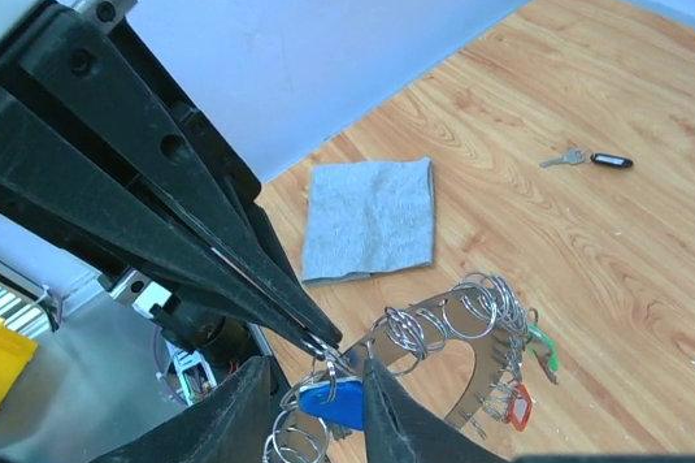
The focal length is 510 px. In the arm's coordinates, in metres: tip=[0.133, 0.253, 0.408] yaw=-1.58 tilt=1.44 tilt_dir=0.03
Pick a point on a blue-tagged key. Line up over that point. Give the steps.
Blue-tagged key: pixel (344, 411)
Spot straight below the gripper: (342, 402)
Error right in the image ≈ -0.001 m
Error up in the image ≈ -0.001 m
Image right, in the arm's axes = (cos(yaw), sin(yaw)) = (cos(-1.58), sin(-1.58)) = (-0.009, -1.000)
Image up, in the arm's axes = (-sin(yaw), cos(yaw)) = (1.000, -0.009)
Move = error right × image right + error up × image up = -0.001 × (-0.009, -1.000) + (-0.001) × (1.000, -0.009) = (-0.001, 0.001) m
Goal = tip + move = (0.133, 0.253) + (-0.001, 0.001) = (0.132, 0.254) m
Length of the move = √((-0.001)² + 0.001²) = 0.001 m
Already lined up (within 0.02 m)? 0.001 < 0.02, so yes
